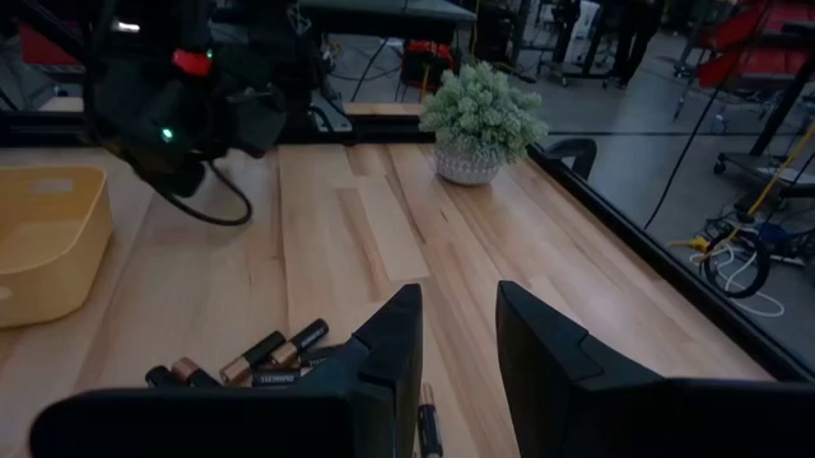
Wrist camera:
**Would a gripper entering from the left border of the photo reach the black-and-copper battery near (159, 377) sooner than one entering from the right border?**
yes

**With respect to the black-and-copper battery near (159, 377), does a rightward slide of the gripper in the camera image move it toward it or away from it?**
away from it

